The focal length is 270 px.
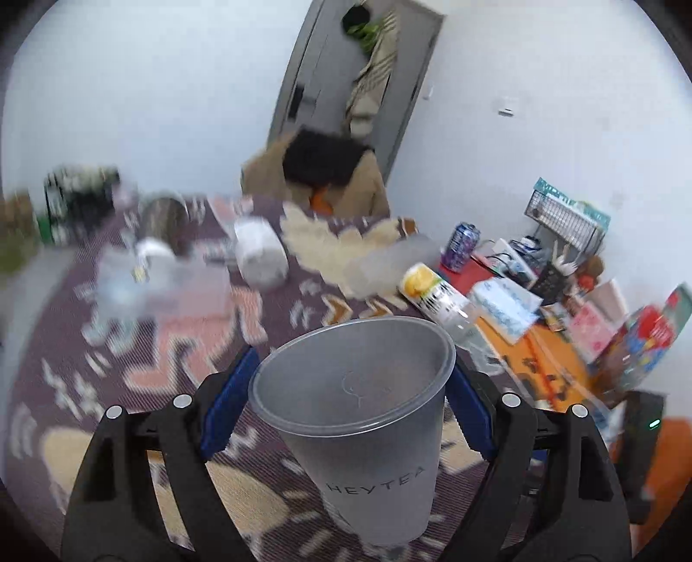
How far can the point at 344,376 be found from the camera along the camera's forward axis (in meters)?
0.131

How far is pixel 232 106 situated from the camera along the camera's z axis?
4.173 ft

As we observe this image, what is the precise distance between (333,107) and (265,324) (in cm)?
161.8

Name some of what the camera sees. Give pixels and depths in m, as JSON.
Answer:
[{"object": "cup", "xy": [363, 428], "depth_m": 0.074}, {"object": "door", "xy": [355, 69], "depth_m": 1.319}]

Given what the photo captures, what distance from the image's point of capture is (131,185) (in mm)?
1296

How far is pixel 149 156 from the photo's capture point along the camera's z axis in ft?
4.091

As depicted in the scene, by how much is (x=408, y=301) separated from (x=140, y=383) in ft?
1.320

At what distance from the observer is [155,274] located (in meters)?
0.223

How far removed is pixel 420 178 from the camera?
1.534 m

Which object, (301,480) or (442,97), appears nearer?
(301,480)

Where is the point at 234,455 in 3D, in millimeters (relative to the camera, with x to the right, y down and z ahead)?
(-93, 149, 171)

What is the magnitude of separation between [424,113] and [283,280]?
5.436 feet

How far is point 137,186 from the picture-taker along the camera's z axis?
1.322 m

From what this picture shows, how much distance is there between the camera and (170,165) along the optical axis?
1346 mm

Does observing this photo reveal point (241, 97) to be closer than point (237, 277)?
No

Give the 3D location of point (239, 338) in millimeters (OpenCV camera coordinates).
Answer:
(-120, 69, 278)

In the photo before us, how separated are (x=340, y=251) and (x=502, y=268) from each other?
518 millimetres

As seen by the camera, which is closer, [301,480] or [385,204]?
[301,480]
